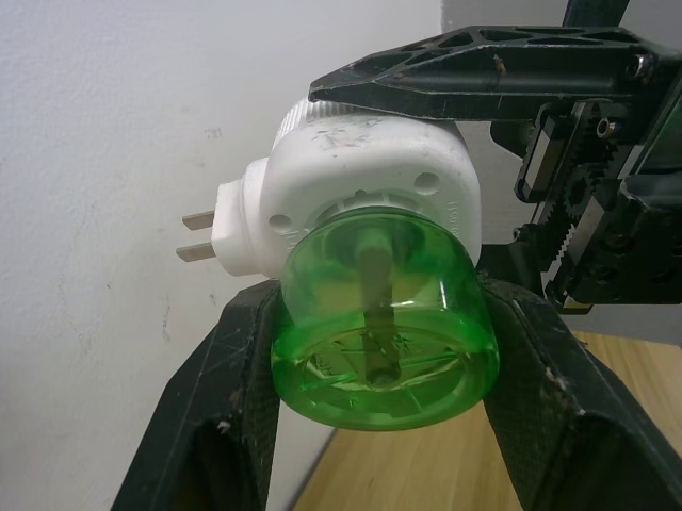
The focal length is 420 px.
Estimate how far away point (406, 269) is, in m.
0.075
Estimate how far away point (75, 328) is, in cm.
21.8
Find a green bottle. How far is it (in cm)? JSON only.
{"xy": [385, 345], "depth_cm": 7.3}
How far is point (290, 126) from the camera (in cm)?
9.5
